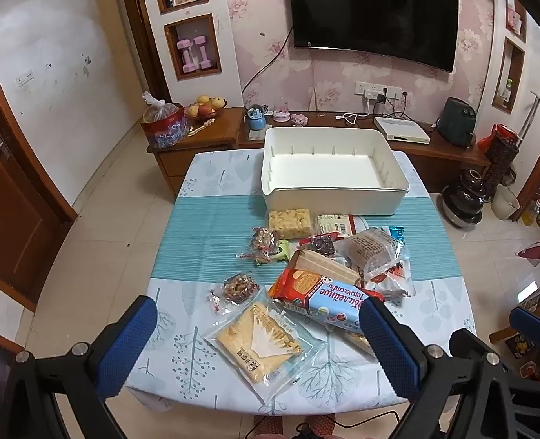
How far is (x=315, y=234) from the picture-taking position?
17.79 inches

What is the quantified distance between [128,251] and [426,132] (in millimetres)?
2105

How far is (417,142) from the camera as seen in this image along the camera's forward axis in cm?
120.8

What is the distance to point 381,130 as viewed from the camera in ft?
4.138

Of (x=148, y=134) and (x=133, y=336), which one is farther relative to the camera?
(x=148, y=134)

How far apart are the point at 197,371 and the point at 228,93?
1430 millimetres

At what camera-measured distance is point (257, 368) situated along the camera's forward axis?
0.966ft

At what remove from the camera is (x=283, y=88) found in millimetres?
1371

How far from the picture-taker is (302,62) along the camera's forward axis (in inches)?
48.48

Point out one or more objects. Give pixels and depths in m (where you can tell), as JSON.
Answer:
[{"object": "puffed rice bar", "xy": [290, 223], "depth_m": 0.448}, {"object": "wafer pack", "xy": [324, 263], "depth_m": 0.389}, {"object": "empty white bin", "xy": [331, 202], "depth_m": 0.463}, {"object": "red-and-blue biscuit pack", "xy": [326, 298], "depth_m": 0.319}, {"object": "yellow cake", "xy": [253, 345], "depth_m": 0.314}, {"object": "dark pot", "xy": [465, 200]}]

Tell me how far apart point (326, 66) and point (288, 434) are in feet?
6.055

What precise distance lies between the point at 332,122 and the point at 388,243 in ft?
3.953

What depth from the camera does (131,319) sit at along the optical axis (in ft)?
0.252

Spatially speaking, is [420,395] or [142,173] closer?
[420,395]

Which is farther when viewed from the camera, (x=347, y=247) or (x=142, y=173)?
(x=142, y=173)

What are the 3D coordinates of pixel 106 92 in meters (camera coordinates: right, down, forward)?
(-1.625, -1.317, 1.774)

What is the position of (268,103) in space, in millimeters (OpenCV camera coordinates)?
(-2, -762, 1455)

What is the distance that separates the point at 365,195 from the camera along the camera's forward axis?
17.49 inches
